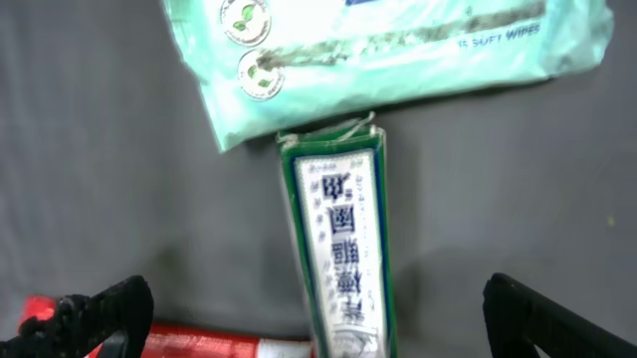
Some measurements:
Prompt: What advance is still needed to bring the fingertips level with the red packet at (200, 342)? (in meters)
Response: 0.031 meters

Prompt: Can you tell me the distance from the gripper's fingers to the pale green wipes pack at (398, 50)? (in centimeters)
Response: 7.4 centimeters

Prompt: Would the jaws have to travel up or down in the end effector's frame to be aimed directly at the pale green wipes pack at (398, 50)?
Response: Up

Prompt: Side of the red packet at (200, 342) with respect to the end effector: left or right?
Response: Left

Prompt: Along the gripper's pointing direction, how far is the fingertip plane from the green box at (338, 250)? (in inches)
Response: 0.5 inches

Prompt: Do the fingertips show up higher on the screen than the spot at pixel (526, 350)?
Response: Yes

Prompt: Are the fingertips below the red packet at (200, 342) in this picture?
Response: No

